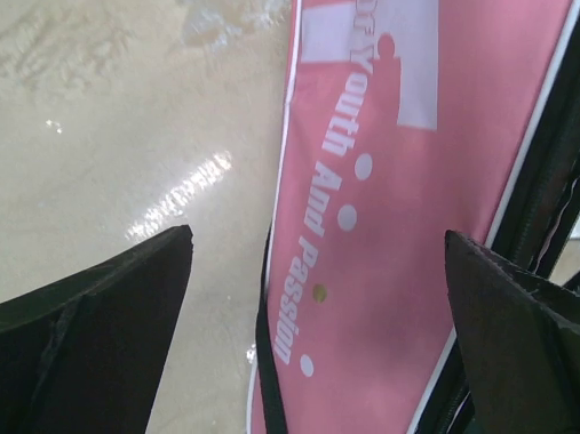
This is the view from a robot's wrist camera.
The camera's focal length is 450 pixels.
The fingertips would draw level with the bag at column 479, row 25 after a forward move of 4.0 cm.
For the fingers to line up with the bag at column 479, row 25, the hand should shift 5.0 cm to the right.
